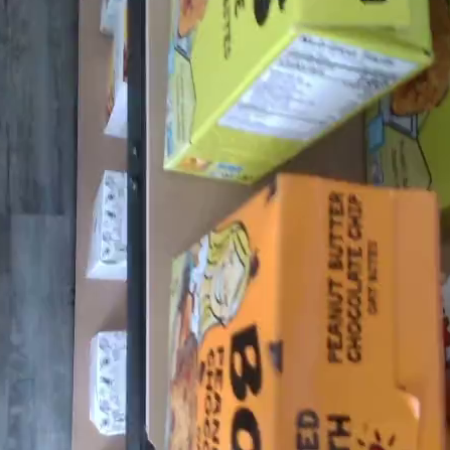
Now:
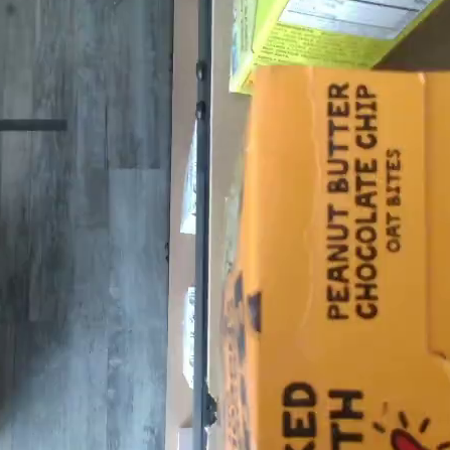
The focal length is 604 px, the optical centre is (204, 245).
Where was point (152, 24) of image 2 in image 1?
[55, 75]
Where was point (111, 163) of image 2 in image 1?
[13, 208]
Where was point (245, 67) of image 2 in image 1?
[181, 153]
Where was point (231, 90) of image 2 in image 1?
[165, 167]
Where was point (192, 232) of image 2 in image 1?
[101, 277]
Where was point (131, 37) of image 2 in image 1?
[34, 86]
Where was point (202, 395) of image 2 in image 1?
[141, 437]
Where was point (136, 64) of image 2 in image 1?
[39, 113]
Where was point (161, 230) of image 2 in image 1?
[65, 275]
